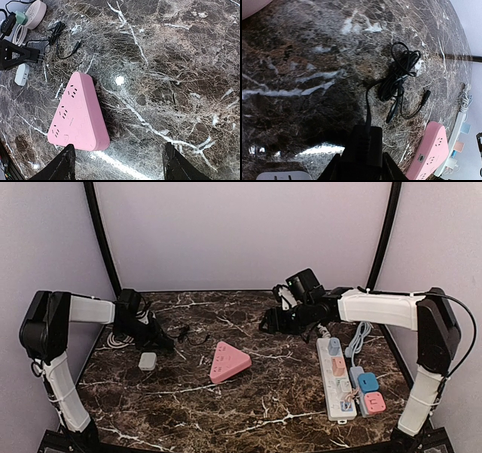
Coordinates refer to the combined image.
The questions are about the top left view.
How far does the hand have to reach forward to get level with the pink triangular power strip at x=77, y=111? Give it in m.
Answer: Roughly 0.111 m ahead of the tips.
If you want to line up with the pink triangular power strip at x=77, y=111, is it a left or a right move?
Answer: Left, no doubt.
